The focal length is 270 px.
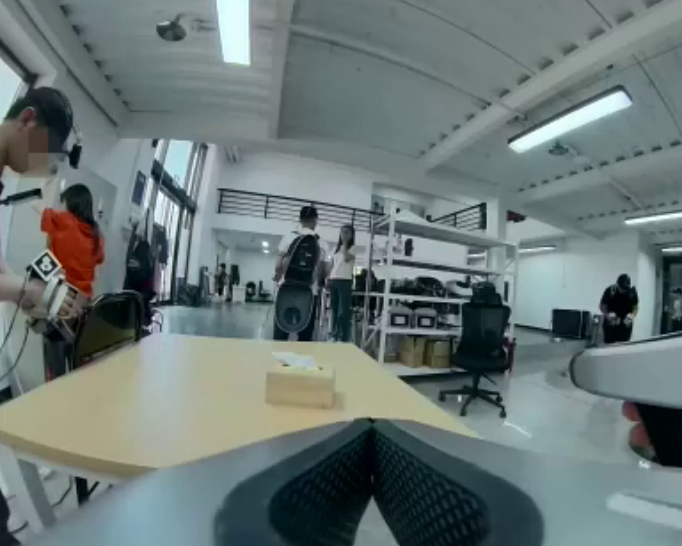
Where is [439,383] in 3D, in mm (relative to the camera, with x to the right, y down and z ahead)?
(1079, 1222, 2692)

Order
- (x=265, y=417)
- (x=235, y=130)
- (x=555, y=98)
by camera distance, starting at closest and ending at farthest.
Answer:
1. (x=265, y=417)
2. (x=555, y=98)
3. (x=235, y=130)

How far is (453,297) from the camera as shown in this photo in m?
2.907

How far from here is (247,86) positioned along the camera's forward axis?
2188mm

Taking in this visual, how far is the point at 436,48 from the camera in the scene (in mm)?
1574

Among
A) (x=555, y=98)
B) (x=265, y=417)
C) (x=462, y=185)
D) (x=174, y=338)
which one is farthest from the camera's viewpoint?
(x=462, y=185)

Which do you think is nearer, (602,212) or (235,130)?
(235,130)

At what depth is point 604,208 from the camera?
3.414 m

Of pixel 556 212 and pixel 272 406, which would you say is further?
pixel 556 212

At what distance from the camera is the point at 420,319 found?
2.884m

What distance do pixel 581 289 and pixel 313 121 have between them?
19.580ft

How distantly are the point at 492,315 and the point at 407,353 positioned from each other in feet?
3.321

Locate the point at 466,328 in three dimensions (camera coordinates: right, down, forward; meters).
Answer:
(1.217, 0.533, 2.405)

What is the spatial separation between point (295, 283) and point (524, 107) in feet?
7.945

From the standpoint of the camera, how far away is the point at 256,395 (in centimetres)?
63.4

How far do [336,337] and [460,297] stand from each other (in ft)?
5.183

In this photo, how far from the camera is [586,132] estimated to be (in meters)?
1.922

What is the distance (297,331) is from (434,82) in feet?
7.815

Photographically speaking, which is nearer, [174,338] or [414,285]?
[174,338]

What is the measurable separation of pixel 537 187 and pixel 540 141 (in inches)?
77.43

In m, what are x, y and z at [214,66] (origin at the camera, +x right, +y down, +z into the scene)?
(-1.097, -1.735, 1.904)

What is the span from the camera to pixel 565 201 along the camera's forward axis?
3577 millimetres

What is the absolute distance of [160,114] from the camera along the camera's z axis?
247.5cm
